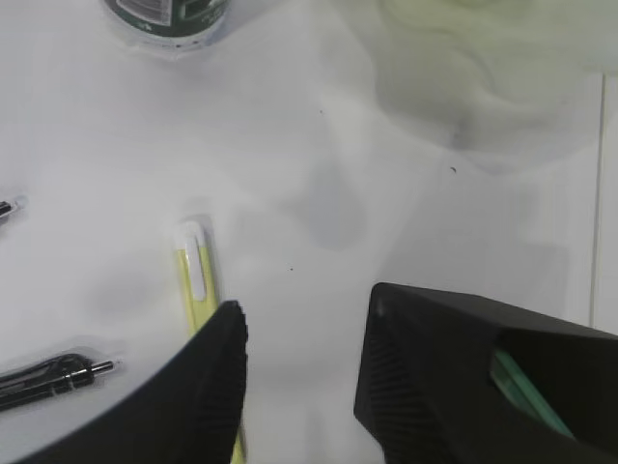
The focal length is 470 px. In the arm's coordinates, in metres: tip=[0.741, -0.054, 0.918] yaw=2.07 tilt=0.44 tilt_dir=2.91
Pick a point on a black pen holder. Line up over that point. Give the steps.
Black pen holder: pixel (463, 378)
Where the gripper would land: (227, 240)
Error right in the image: about 0.013 m
Error up in the image: about 0.001 m
Image right, in the arm's axes = (cos(yaw), sin(yaw)) = (cos(2.07), sin(2.07)) = (-0.479, 0.878)
Image up, in the arm's axes = (-sin(yaw), cos(yaw)) = (-0.878, -0.479)
Move = error right * image right + error up * image up = 0.013 * (-0.479, 0.878) + 0.001 * (-0.878, -0.479) = (-0.007, 0.011) m
Target = tip + move = (0.741, -0.054) + (-0.007, 0.011) = (0.734, -0.043) m
Distance to move = sqrt((-0.007)^2 + 0.011^2) = 0.013 m
Lined up before moving (within 0.02 m)? 0.013 < 0.02, so yes
